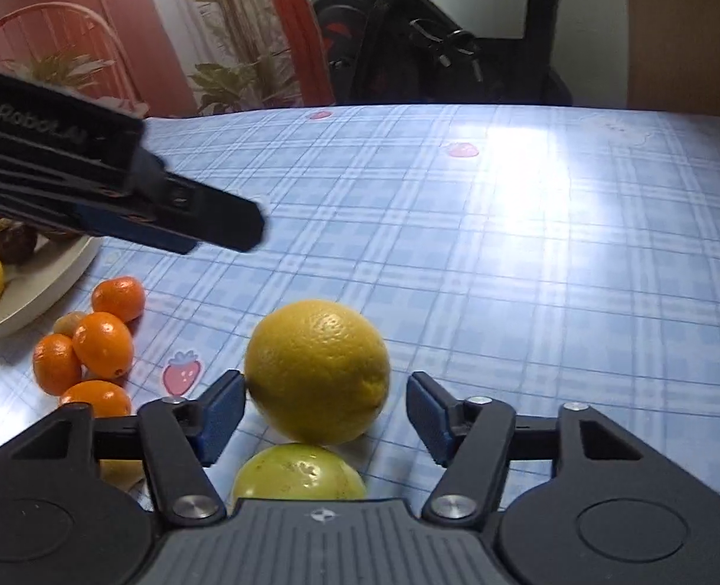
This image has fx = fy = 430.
Can you tell how far the spot at 279,115 is from the camera? A rough figure will do. Answer in a sentence.
=> The depth is 18 inches.
The spot at 632,33 and the spot at 114,135: which of them is farther from the lens? Answer in a sentence.
=> The spot at 632,33, it's more distant.
Range to the spot at 403,262? A rough figure will do. Answer in a sentence.
=> The spot at 403,262 sits about 10 inches away.
I want to know how far the spot at 23,22 is from the spot at 632,33. A rough figure will do. Answer in a sentence.
=> The distance is about 40 inches.
